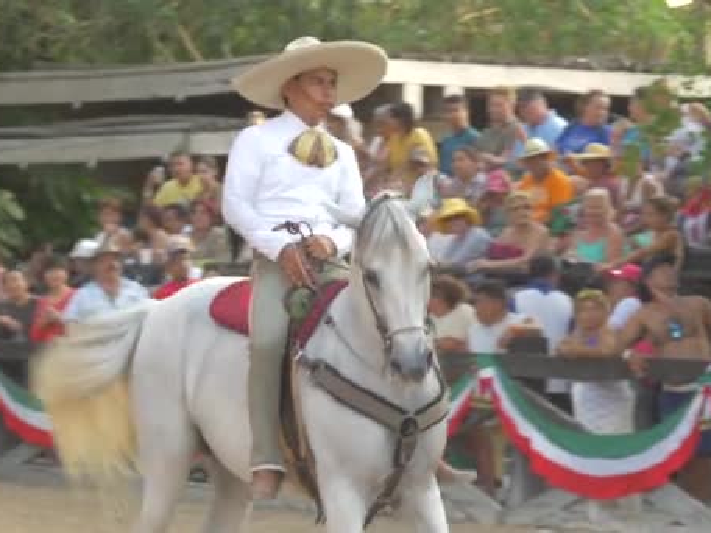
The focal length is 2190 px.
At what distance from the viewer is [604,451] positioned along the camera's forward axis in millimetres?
11299

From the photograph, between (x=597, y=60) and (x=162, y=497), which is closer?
(x=162, y=497)

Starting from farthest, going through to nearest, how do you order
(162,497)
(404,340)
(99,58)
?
(99,58) > (162,497) > (404,340)

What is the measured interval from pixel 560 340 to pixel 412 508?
4.28m

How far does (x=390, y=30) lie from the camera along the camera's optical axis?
2233 cm

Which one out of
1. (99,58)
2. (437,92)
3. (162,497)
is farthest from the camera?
(99,58)

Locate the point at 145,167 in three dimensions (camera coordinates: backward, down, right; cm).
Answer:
(-1953, -88, -187)

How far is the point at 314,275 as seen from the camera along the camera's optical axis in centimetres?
815

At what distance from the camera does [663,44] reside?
23.4 meters

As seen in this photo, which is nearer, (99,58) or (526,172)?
(526,172)

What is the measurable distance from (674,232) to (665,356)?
120 centimetres

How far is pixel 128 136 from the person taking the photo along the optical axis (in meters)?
16.8

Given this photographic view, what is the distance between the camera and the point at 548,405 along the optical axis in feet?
38.3

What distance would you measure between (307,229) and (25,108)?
11.7m

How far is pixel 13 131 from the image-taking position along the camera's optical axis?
58.9 ft

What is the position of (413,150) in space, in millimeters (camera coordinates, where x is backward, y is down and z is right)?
(-14086, -747, 376)

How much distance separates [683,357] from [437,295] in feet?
5.53

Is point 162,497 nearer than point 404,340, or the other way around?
point 404,340

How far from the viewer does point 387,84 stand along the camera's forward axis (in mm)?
16891

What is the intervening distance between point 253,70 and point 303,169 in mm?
419

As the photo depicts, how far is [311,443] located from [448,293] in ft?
14.6

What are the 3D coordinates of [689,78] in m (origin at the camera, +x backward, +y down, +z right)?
(-13.80, -1.18, 2.11)

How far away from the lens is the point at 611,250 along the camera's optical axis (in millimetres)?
12580
